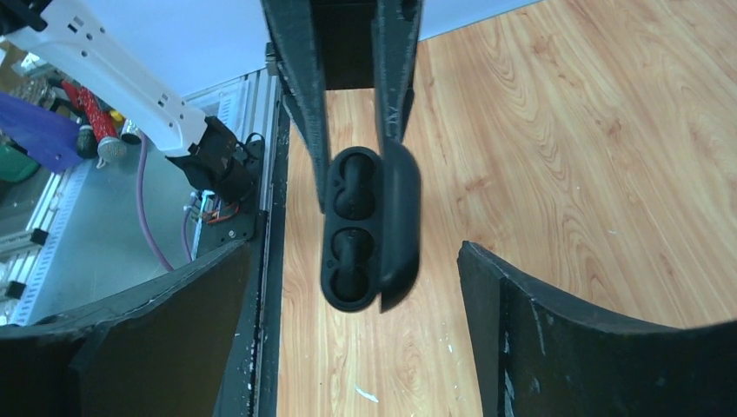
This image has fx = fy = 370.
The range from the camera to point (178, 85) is 811 mm.
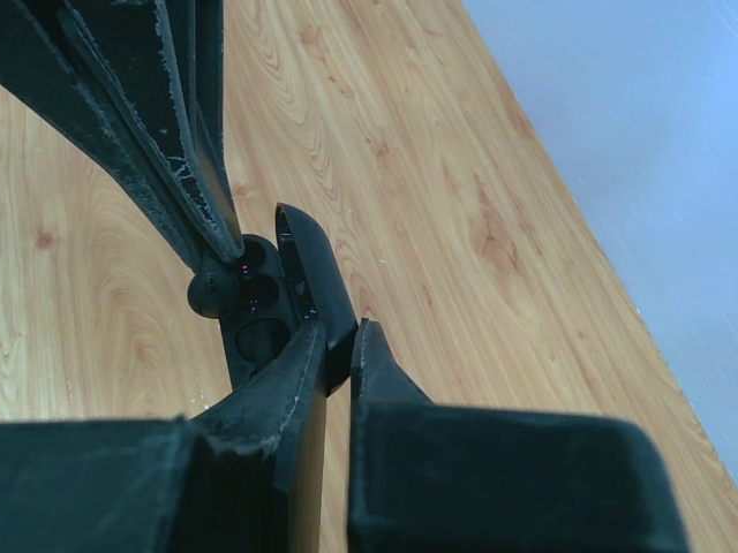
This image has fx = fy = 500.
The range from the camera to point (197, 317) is 419 mm.
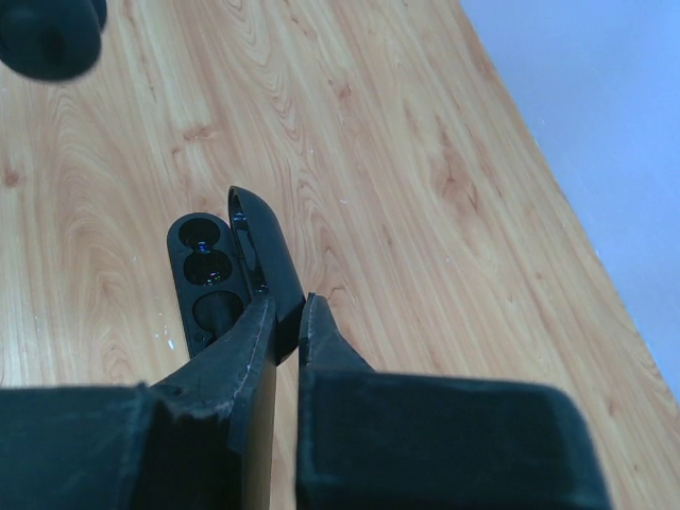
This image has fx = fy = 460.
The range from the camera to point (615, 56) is 503 mm.
